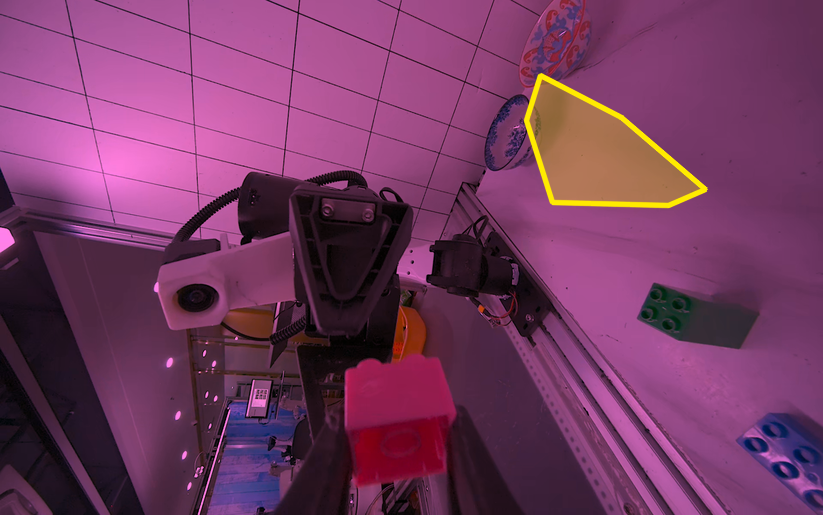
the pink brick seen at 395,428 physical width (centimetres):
3.0
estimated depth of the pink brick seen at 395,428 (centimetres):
7.6
